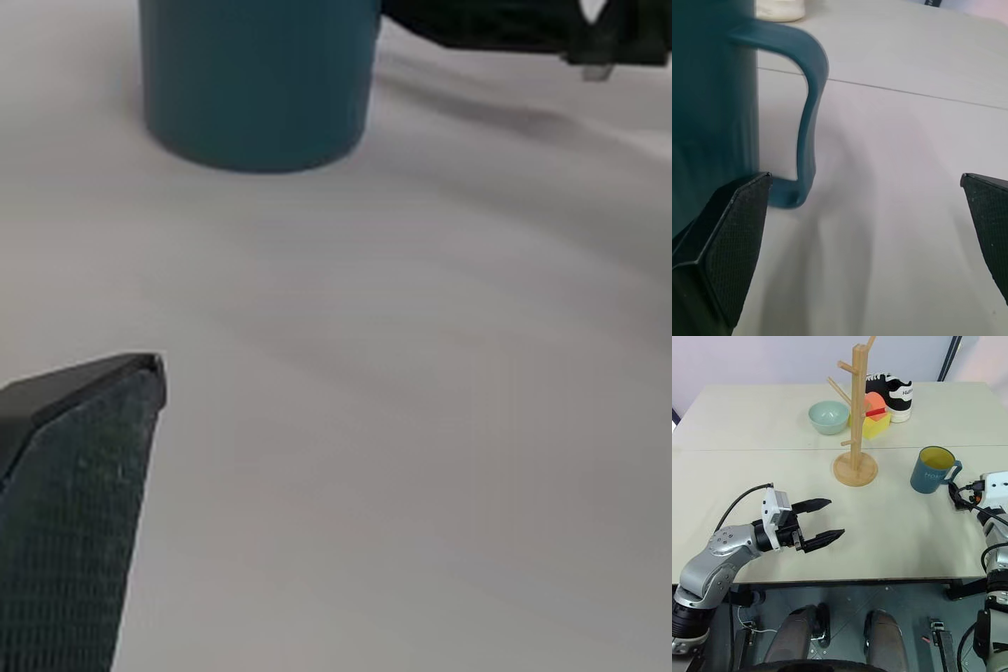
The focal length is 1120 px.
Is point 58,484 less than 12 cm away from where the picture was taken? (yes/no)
yes
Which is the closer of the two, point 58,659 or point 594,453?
point 58,659
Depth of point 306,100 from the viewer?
about 35.2 cm
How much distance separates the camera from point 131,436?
about 9.7 cm
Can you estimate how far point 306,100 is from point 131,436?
about 26.8 cm
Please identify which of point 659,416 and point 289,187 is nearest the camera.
point 659,416
